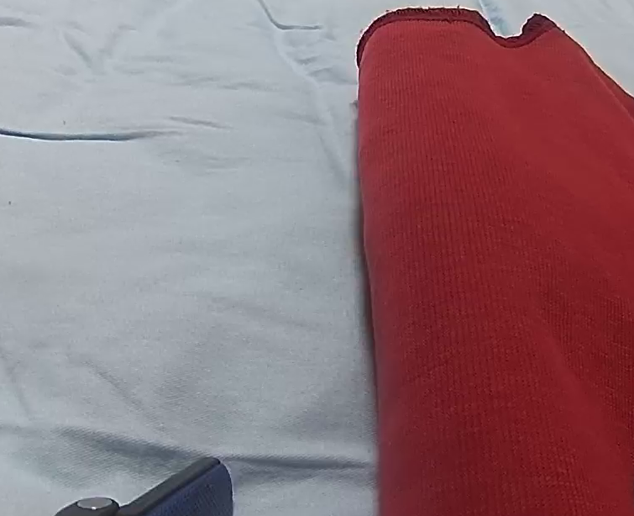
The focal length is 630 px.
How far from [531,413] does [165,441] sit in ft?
0.29

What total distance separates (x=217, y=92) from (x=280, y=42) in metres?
0.06

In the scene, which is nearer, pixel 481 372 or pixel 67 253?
pixel 481 372

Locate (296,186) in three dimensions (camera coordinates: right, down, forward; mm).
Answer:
(-8, -26, 224)

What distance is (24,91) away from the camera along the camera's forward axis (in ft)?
0.81

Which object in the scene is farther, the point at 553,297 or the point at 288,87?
the point at 288,87

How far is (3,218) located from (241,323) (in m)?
0.09

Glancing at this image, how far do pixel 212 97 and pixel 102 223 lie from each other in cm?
9.1

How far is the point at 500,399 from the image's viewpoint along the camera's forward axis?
116mm

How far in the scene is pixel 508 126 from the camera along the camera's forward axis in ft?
0.57

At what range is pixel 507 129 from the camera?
172 millimetres

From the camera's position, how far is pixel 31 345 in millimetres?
161

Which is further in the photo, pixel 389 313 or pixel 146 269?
pixel 146 269

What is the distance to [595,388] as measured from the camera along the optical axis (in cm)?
12.6

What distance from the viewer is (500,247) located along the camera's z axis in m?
0.14

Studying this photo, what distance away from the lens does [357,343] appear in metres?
0.18

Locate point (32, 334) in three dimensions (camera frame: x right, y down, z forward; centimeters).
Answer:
(-8.2, 1.9, 16.4)
